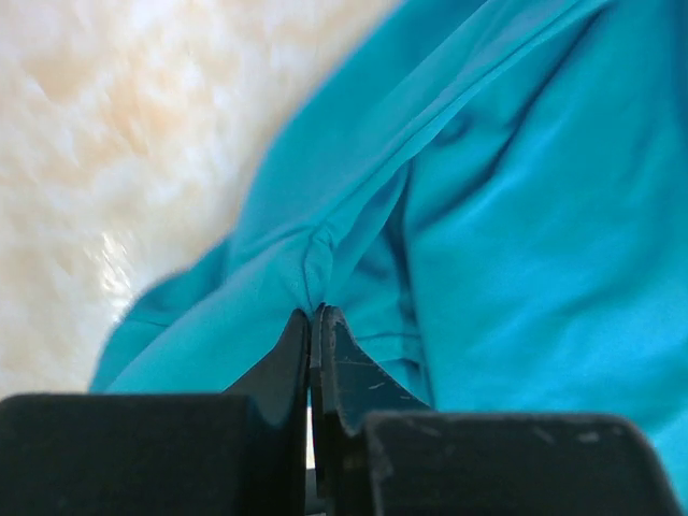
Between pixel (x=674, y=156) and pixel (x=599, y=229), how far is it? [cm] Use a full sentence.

The actual distance between pixel (x=599, y=229) and pixel (x=674, y=156) is close to 5.7cm.

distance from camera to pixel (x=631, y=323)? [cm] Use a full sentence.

From where the picture was taken, pixel (x=631, y=323) is about 26.6cm away.

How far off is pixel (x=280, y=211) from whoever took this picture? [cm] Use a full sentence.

Pixel (x=280, y=211) has a depth from the camera of 23.2cm.

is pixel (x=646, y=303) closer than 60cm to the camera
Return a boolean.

true

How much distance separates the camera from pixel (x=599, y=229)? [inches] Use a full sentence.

Pixel (x=599, y=229) sits 10.3in from the camera.

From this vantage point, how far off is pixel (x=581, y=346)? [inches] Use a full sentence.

The camera sees pixel (x=581, y=346) at a depth of 10.4in.

